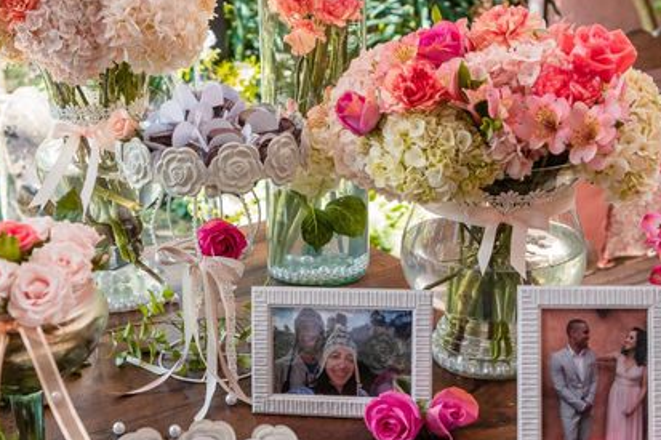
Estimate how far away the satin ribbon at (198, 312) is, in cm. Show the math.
Edges: (194, 243), (194, 420)
True size ≈ 23.0 cm
Size in pixels = 420 − 243 = 177 px
Focal length ≈ 1040 px
Depth = focal length × true size / size in pixels = 1040 × 23.0 / 177 = 135.1 cm
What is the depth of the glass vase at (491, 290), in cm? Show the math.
Edges: (501, 198), (500, 380)
True size ≈ 24.3 cm
Size in pixels = √((501 − 500)² + (380 − 198)²) = 182 px
Depth = focal length × true size / size in pixels = 1040 × 24.3 / 182 = 138.9 cm
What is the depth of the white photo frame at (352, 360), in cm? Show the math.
Edges: (251, 352), (431, 352)
True size ≈ 22.2 cm
Size in pixels = 431 − 251 = 180 px
Depth = focal length × true size / size in pixels = 1040 × 22.2 / 180 = 128.3 cm
